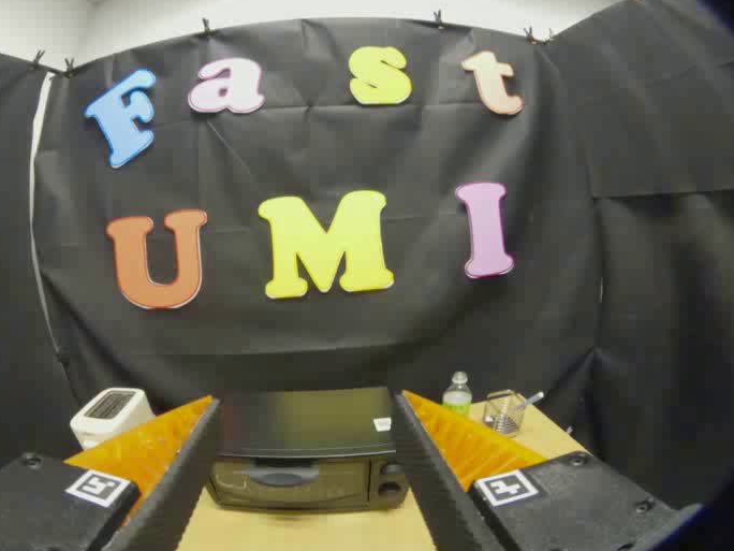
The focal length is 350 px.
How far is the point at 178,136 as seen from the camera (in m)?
0.823

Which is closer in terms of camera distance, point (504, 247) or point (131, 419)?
point (131, 419)

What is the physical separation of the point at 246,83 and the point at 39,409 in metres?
1.336

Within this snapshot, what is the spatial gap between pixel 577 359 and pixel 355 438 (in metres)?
0.974

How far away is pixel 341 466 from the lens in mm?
450

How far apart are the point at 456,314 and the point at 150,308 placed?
0.874 meters

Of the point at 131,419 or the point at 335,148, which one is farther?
the point at 335,148

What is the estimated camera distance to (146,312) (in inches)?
32.48

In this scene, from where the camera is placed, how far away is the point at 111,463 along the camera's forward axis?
68mm

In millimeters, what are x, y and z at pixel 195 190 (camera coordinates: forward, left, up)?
(847, 468, 272)

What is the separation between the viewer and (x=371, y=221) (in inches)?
37.22

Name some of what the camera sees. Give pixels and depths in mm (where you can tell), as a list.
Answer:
- glass cup (503,409)
- dark toaster oven (307,453): 454 mm
- white toaster (111,414): 529 mm
- small clear bottle (457,393)

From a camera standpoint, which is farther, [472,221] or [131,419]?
[472,221]

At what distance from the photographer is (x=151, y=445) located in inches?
3.43

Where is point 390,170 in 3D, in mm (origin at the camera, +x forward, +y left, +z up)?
(950, -74, 343)

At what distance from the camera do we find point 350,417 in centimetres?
57.0

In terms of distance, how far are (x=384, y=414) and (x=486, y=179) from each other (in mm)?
800

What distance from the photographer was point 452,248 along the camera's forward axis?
3.192 feet
